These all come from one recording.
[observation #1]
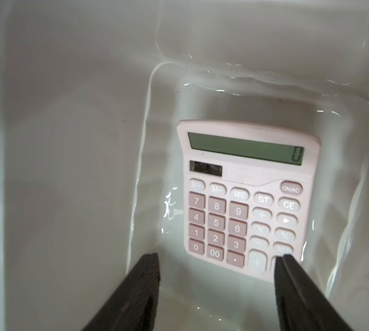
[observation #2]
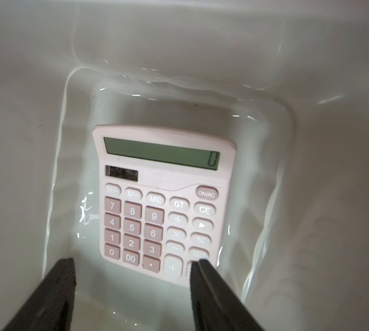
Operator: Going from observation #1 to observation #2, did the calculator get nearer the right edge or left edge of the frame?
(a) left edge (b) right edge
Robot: (a)
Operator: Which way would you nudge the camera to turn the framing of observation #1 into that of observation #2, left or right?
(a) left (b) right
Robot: (b)
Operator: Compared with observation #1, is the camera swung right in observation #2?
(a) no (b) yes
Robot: (b)
